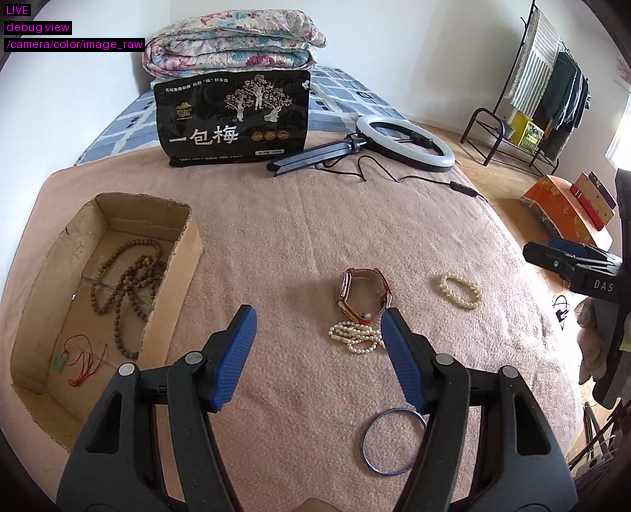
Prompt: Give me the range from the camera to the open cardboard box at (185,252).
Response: 20.1 cm

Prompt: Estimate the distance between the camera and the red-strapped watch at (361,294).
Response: 25.2 cm

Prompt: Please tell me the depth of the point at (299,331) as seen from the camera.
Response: 21.8 cm

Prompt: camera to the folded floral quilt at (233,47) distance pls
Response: 66.0 cm

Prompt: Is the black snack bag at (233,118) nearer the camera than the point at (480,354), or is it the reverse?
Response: the point at (480,354)

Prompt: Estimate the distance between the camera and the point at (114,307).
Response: 18.4 cm

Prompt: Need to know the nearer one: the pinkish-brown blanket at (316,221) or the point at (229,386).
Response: the point at (229,386)

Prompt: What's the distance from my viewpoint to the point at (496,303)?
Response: 26.8 cm

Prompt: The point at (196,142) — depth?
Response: 31.4 cm

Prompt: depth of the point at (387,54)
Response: 116.0 cm

